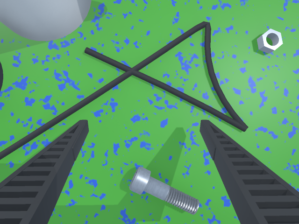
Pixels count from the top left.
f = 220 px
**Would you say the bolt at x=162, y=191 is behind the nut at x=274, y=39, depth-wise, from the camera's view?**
No

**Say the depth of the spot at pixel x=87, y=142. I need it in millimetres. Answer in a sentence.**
The spot at pixel x=87, y=142 lies at roughly 173mm from the camera.

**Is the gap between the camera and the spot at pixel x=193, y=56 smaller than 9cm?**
No

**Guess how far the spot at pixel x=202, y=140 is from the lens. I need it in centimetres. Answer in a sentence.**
Looking through the camera, the spot at pixel x=202, y=140 is about 17.9cm away.

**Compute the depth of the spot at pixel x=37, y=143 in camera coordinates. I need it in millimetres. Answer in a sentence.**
The distance from the camera to the spot at pixel x=37, y=143 is 171mm.

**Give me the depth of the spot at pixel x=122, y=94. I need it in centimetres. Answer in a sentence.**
The range from the camera to the spot at pixel x=122, y=94 is 17.8cm.

